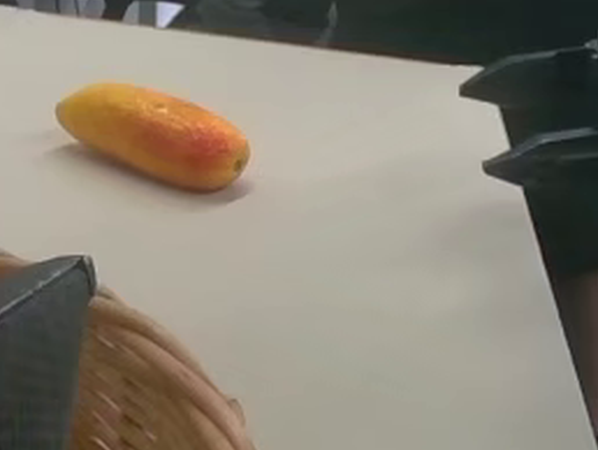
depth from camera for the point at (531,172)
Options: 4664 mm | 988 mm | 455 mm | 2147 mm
455 mm
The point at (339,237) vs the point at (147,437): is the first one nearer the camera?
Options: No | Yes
No
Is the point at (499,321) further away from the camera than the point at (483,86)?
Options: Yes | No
No
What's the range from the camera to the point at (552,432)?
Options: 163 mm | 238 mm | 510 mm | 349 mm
349 mm
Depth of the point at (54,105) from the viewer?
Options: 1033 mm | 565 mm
565 mm
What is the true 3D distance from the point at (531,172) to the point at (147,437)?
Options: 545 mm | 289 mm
289 mm
